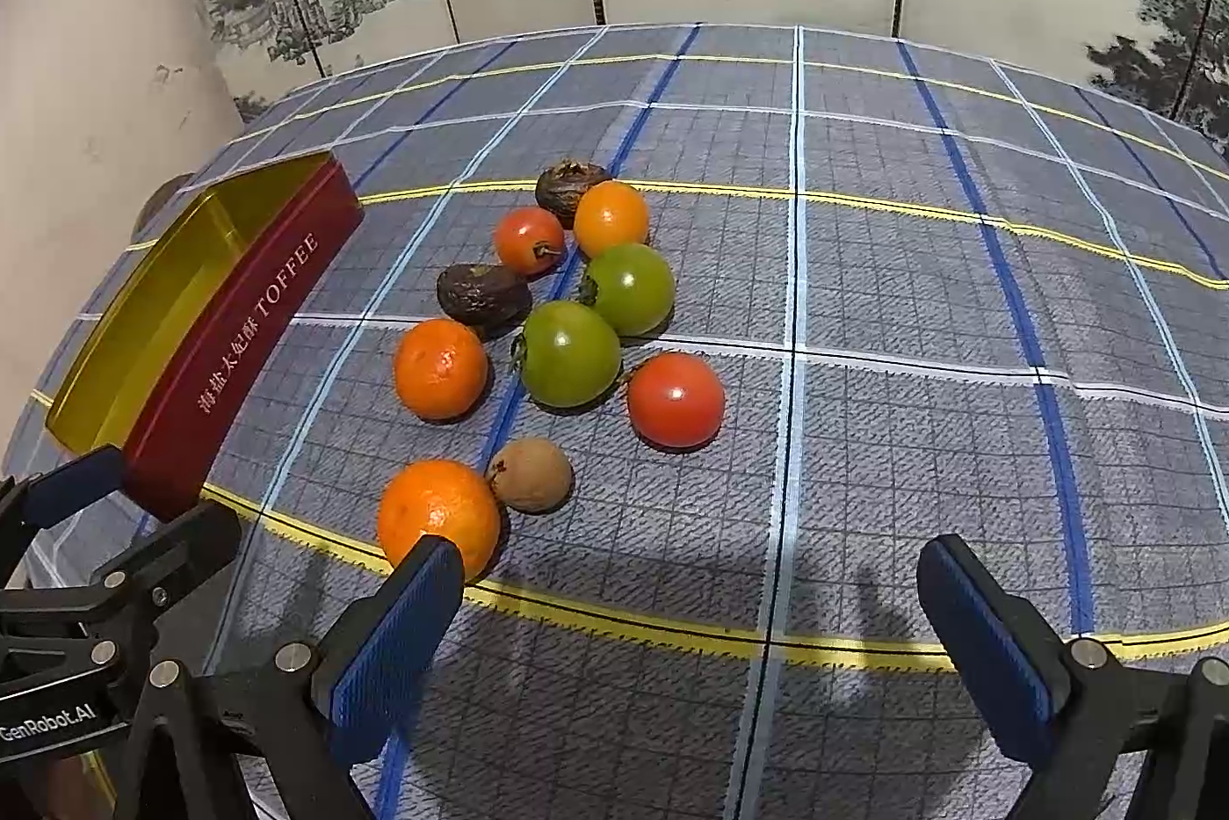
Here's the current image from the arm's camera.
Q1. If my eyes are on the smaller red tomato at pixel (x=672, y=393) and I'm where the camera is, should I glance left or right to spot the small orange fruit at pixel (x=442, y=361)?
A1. Left

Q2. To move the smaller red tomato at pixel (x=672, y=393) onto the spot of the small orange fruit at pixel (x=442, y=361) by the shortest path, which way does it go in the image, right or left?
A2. Left

